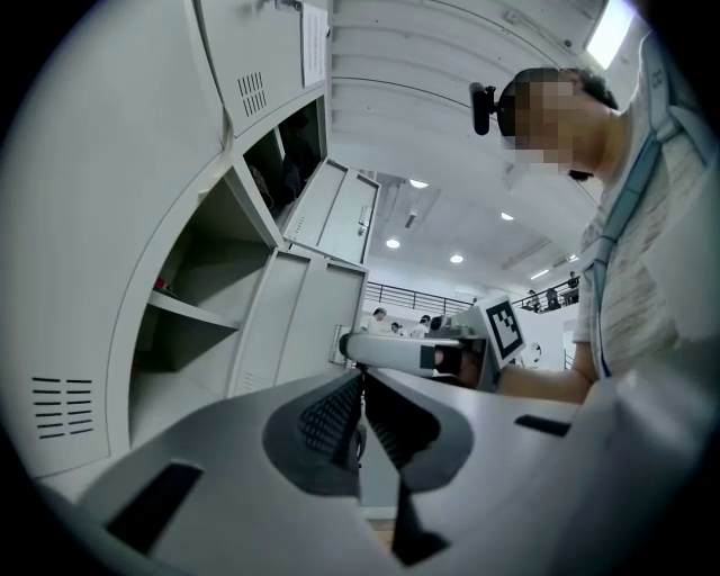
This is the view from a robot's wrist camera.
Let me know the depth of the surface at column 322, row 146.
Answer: 20.6 inches
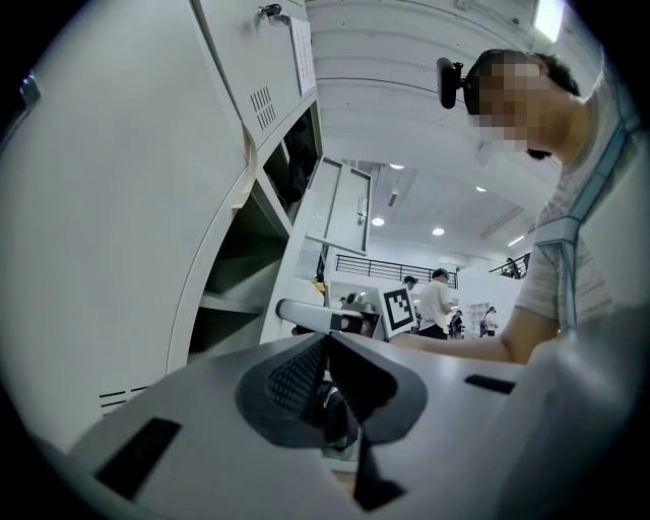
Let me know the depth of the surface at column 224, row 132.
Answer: 5.6 inches
